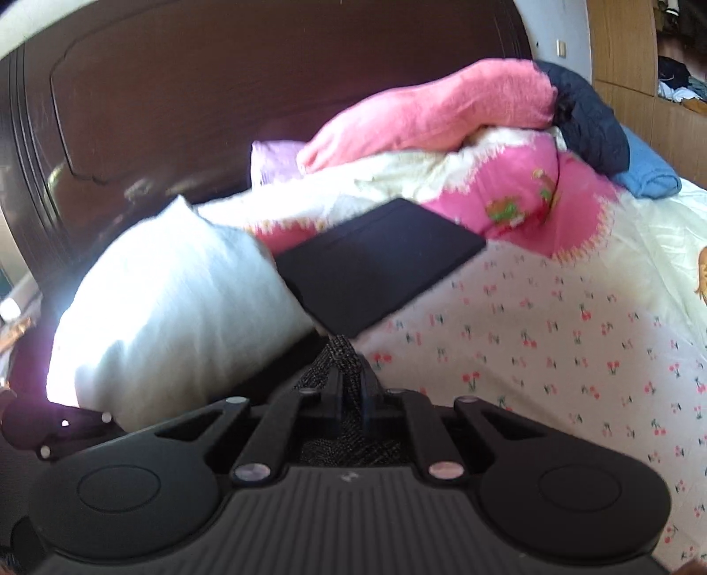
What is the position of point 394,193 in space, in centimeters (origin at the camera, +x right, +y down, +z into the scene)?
(6.3, -15.6, 46.6)

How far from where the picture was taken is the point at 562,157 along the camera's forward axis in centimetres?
49.8

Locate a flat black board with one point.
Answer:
[379, 265]

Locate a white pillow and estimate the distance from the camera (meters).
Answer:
(176, 309), 0.210 meters

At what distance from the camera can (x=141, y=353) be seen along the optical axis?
0.635 ft

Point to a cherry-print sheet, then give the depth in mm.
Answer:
[552,335], 253 mm

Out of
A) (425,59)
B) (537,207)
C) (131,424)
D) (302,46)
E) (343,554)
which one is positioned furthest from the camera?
(425,59)

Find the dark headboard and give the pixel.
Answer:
(220, 89)

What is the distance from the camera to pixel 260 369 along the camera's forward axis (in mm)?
210

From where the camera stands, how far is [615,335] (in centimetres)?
23.4

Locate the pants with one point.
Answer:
(342,349)

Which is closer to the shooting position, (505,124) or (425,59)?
(505,124)

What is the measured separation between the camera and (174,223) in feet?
0.82

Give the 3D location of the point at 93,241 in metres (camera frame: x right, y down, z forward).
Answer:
(-0.507, -0.114, 0.487)

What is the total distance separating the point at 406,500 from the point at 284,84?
667 millimetres

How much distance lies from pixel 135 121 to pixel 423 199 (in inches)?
20.95

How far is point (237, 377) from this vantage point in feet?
0.66

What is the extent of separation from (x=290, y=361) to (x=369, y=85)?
0.64m

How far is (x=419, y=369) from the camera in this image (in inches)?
9.83

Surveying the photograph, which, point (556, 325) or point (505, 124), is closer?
point (556, 325)

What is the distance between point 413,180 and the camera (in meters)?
0.48

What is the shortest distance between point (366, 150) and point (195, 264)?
1.062 feet
